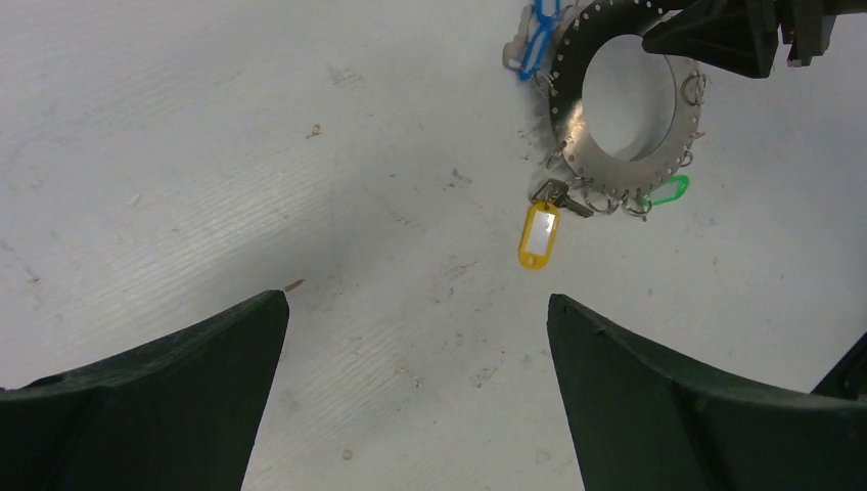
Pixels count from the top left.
Q: Would the left-right distance between the yellow-tagged key at <539, 235> and the green tag at <670, 190> start shrinking if the yellow-tagged key at <539, 235> rolled toward the left of the picture?
A: No
Q: From the camera's view, which of the two is not the rightmost: the green tag at <670, 190> or the yellow-tagged key at <539, 235>?
A: The yellow-tagged key
